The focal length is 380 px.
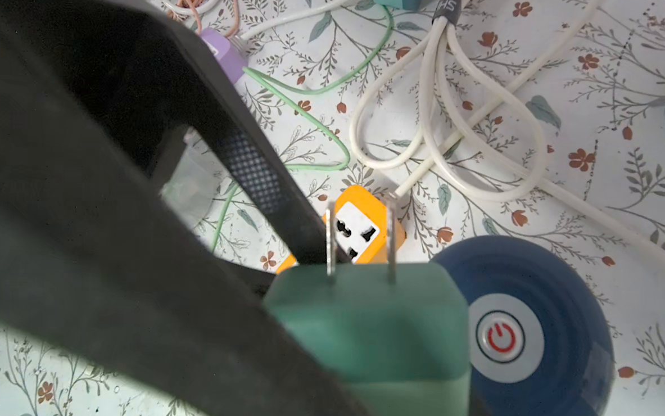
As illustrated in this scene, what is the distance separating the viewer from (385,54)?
345 mm

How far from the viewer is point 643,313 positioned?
21.7 cm

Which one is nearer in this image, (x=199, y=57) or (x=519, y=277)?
(x=199, y=57)

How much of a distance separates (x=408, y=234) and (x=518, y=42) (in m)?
0.182

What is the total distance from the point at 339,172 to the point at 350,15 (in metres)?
0.165

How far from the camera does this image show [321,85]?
1.175 feet

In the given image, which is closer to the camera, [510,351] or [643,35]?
[510,351]

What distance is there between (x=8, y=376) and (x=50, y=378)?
0.048 meters

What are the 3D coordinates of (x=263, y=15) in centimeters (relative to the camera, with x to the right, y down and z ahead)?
(-7.4, -20.0, 41.8)

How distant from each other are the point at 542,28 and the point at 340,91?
182 millimetres

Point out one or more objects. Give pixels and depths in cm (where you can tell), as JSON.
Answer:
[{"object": "green charger plug", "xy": [372, 331]}, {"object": "navy blue grinder", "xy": [526, 344], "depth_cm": 13.6}]

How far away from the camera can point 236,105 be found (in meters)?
0.112

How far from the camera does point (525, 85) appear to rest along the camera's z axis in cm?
28.9

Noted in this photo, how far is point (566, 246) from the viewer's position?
24.3 centimetres

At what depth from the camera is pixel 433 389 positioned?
0.069 meters

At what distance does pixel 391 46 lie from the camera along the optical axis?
13.63 inches

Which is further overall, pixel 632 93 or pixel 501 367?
pixel 632 93

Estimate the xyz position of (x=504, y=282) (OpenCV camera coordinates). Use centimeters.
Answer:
(6.9, 2.7, 14.6)
